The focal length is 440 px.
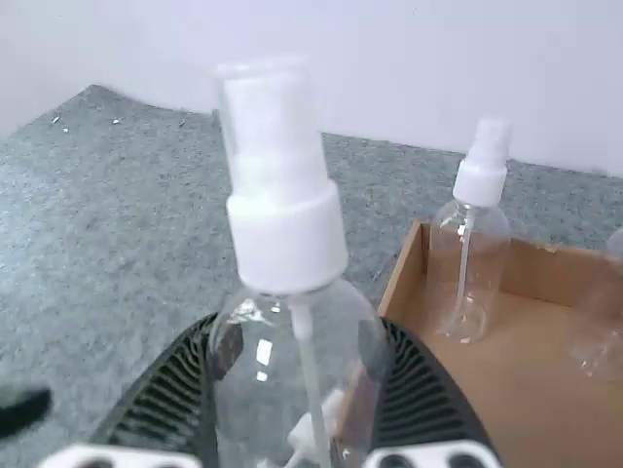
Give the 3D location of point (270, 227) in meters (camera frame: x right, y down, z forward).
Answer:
(-0.010, -0.001, 0.083)

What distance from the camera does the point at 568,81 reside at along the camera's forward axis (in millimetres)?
358

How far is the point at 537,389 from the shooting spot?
0.262 metres

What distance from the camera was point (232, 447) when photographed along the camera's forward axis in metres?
0.100

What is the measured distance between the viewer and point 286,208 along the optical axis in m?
0.082

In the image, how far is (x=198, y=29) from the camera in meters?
0.487

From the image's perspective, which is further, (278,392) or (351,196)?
(351,196)

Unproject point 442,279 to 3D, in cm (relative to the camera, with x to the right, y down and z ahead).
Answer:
(7.3, 2.7, 26.2)

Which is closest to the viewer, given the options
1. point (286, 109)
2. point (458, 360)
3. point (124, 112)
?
point (286, 109)

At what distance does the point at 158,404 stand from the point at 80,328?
282 mm

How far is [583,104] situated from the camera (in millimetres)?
362

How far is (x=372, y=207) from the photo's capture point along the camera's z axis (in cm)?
39.1

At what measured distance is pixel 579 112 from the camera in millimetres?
367

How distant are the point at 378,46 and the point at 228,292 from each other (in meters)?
0.261

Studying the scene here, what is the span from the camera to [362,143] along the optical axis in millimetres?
460

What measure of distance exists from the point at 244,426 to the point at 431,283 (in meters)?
0.196

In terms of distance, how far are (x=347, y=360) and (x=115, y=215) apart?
0.379m

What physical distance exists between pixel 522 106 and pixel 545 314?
190mm

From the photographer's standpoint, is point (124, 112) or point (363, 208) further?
point (124, 112)

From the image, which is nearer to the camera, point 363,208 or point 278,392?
point 278,392

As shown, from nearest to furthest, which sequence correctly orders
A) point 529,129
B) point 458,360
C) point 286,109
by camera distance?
point 286,109 < point 458,360 < point 529,129

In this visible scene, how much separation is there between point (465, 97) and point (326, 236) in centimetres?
36.1

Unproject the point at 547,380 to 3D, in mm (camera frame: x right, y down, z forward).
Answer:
(136, 87, 263)
